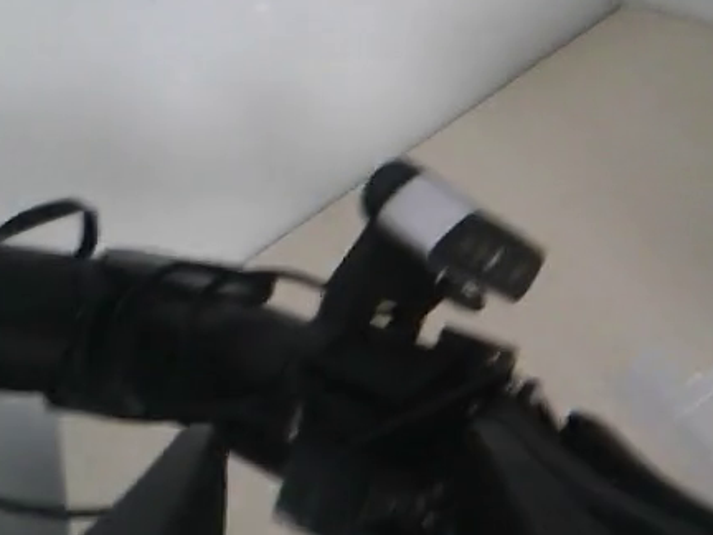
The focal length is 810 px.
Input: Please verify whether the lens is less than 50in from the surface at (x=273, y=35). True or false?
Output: true
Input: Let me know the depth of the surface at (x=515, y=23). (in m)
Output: 0.803m
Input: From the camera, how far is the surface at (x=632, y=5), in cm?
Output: 81.4cm
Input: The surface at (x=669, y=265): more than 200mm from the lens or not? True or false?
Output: true
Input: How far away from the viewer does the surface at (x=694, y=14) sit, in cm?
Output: 75.6cm
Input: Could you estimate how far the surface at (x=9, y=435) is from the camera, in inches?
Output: 30.8in
